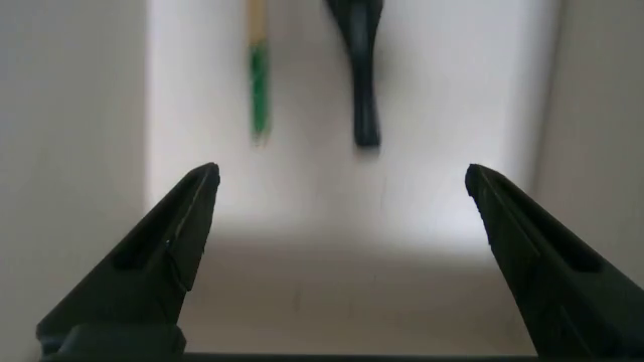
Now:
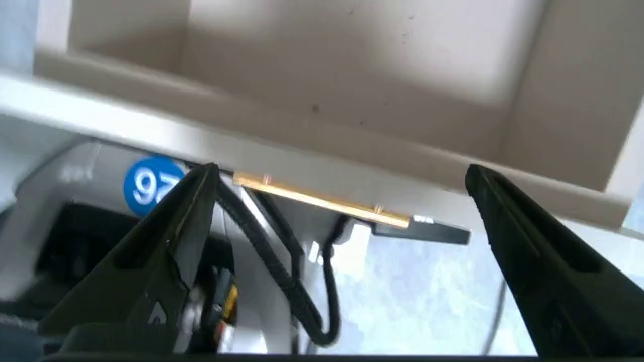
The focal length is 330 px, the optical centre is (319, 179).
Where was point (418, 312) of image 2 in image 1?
out of view
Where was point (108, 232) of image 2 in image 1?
out of view
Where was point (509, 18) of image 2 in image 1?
[504, 140]
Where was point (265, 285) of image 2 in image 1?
out of view
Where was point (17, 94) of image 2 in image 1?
out of view
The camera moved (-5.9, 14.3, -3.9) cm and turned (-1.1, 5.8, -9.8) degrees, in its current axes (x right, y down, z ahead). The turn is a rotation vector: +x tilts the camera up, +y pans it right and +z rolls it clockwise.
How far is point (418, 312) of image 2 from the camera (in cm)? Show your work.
Same point in image 1: out of view, so can't triangulate
Depth by eye ≈ 74.8 cm
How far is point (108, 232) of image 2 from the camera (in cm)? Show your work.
Same point in image 1: out of view, so can't triangulate
Depth by eye ≈ 48.0 cm
